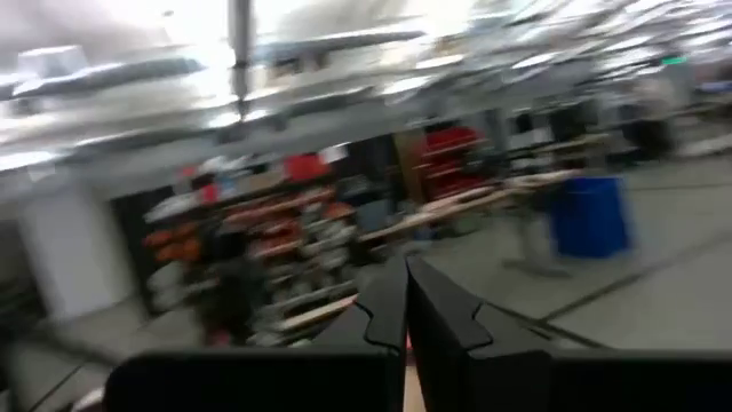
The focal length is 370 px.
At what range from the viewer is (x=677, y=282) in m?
2.064

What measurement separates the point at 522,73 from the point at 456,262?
286.0cm

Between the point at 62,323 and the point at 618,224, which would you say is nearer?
the point at 618,224

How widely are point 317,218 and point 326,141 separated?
250.0 cm

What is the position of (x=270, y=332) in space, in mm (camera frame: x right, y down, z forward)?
(-180, 230, 681)

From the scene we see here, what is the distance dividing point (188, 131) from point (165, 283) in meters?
2.277

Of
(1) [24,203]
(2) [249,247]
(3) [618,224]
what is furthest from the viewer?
(1) [24,203]

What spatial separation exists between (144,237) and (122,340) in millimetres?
901

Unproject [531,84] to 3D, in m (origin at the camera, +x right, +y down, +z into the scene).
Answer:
(2.138, -1.611, 4.830)

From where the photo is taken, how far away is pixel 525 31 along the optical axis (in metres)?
4.420

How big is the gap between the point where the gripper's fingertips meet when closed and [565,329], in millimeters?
2167

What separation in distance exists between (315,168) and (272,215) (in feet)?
1.230

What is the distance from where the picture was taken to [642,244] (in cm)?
272.1

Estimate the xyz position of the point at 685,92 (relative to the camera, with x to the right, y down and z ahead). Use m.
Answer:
(4.137, -1.498, 4.777)

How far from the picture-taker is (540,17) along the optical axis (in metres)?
4.369

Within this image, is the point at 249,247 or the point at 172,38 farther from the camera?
the point at 172,38

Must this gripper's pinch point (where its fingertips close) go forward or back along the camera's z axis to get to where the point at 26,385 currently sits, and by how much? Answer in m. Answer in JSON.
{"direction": "forward", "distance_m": 0.508}

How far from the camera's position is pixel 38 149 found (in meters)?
3.657

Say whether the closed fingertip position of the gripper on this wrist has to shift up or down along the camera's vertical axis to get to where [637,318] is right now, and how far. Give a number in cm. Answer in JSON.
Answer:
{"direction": "down", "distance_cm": 53.8}

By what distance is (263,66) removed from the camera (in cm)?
401.5

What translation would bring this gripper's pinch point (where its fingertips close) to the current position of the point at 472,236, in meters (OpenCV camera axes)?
(1.174, 0.310, 4.078)

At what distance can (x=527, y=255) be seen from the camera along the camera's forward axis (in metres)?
2.841

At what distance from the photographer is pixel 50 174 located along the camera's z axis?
3.850 m

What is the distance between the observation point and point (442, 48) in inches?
172.79

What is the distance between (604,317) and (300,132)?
3.617 metres

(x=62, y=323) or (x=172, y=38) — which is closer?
(x=172, y=38)

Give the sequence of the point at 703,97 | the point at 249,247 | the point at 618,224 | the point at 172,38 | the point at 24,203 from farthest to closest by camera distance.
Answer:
the point at 703,97 > the point at 24,203 > the point at 172,38 > the point at 618,224 > the point at 249,247
